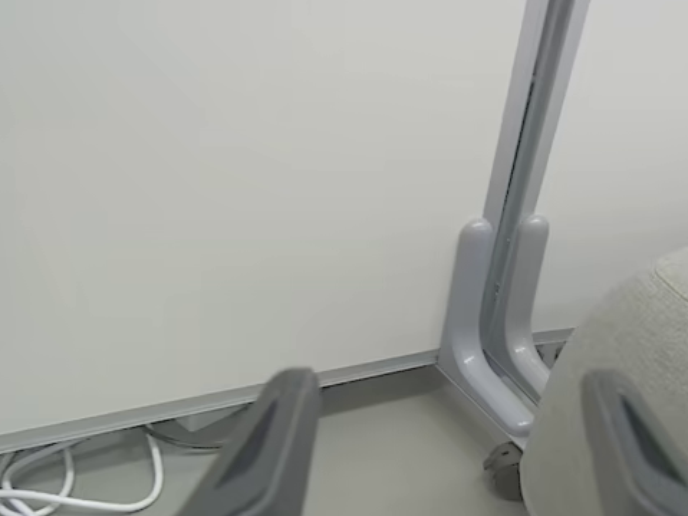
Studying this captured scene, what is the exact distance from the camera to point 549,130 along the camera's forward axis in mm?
714

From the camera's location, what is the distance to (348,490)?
2.290 feet

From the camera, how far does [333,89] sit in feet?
2.009

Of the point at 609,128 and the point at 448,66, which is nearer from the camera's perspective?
the point at 448,66

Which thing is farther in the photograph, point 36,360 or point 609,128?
point 609,128

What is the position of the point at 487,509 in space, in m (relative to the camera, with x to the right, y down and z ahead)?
(0.144, 0.255, 0.678)

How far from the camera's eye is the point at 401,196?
0.685 metres

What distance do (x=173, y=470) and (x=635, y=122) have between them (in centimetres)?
60.6

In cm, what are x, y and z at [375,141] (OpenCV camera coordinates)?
(3.1, -10.3, 64.7)

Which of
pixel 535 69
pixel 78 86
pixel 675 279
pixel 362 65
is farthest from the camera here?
pixel 535 69

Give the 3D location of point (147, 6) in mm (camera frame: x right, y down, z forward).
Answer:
(-131, -171, 535)

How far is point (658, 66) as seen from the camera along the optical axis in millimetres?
727

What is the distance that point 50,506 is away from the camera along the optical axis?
659 millimetres

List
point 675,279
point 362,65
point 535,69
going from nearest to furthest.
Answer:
1. point 675,279
2. point 362,65
3. point 535,69

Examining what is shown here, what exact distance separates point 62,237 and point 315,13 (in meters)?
0.258

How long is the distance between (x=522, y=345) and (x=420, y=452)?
0.176 metres

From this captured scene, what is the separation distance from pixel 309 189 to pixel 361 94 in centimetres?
9.3

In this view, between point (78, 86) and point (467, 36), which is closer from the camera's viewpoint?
point (78, 86)

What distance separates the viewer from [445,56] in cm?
63.9

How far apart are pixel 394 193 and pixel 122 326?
267 mm

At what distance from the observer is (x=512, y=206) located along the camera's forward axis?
0.747 meters

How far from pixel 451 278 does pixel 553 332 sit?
19.6 cm

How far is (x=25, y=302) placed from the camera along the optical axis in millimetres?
592
